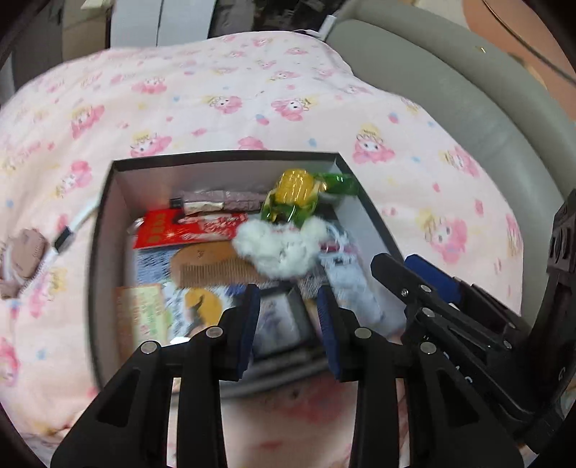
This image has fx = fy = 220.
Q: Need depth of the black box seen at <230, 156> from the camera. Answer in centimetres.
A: I'd say 23 centimetres.
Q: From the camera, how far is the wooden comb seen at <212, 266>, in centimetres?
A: Roughly 21 centimetres.
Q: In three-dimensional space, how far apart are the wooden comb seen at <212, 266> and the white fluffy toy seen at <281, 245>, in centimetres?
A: 7 centimetres
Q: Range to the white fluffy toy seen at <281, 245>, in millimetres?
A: Depth: 204 millimetres.
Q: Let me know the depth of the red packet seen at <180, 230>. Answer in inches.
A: 9 inches, roughly.
